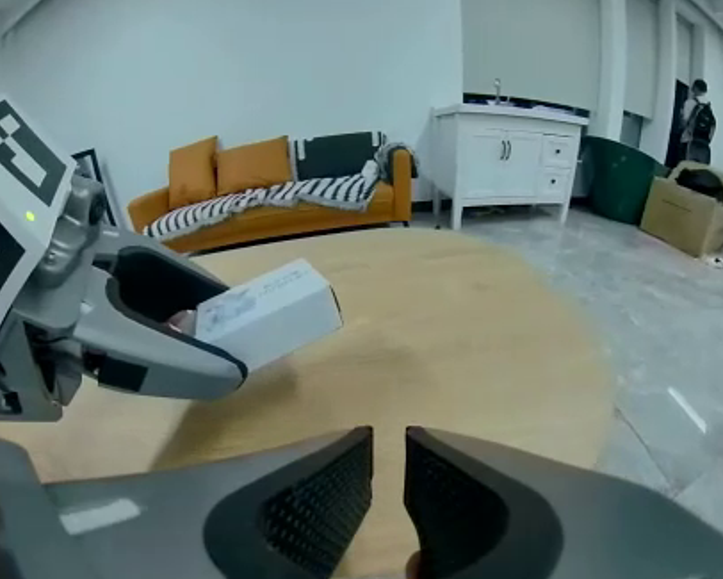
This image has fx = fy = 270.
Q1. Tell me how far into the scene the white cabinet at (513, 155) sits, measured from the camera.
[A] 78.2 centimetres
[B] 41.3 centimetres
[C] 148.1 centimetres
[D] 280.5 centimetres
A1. C

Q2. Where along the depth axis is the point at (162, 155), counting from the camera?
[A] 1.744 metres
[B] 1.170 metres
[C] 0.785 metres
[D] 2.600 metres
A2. A

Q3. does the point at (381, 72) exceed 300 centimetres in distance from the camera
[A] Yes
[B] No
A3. B

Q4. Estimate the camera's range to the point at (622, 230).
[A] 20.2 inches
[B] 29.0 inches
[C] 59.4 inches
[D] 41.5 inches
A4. C

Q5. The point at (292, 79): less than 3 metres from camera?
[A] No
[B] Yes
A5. B

